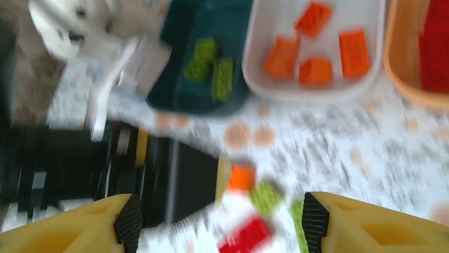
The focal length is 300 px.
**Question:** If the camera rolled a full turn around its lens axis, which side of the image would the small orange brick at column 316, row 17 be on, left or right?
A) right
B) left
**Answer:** A

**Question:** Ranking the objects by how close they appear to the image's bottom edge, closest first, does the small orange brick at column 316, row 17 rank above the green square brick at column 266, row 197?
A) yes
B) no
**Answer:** B

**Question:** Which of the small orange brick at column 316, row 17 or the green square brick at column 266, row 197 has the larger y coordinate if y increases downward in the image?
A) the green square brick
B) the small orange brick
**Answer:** A

